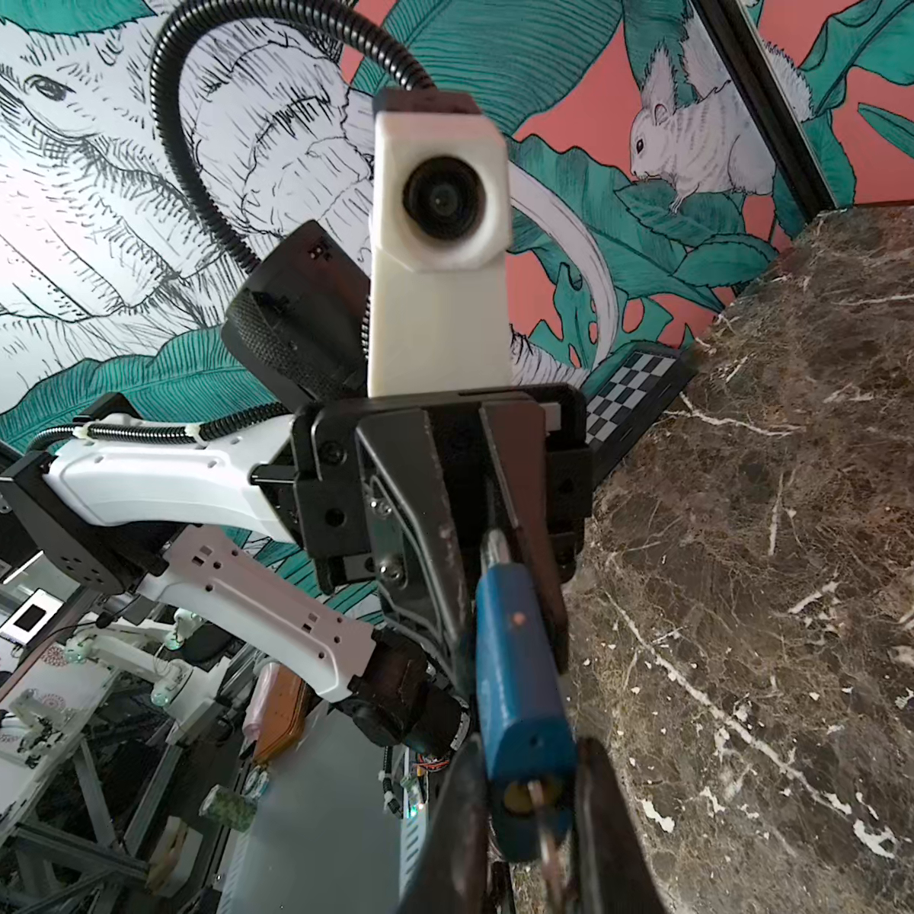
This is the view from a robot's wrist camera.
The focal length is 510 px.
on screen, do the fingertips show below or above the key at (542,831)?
above
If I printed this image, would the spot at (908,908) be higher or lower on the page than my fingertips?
lower
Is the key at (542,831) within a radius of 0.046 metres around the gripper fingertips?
yes
